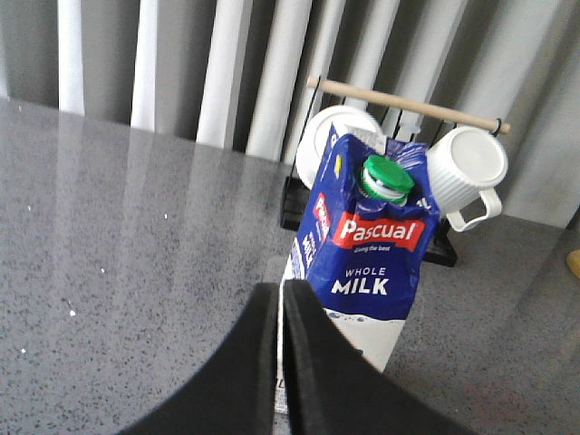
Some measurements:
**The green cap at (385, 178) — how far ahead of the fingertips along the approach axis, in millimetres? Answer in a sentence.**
In the gripper's forward direction, the gap from the tips to the green cap at (385, 178) measures 133 millimetres.

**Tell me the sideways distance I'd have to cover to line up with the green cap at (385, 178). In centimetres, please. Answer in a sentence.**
Laterally, the green cap at (385, 178) lies away from the gripper tips by 5.4 centimetres to the right.

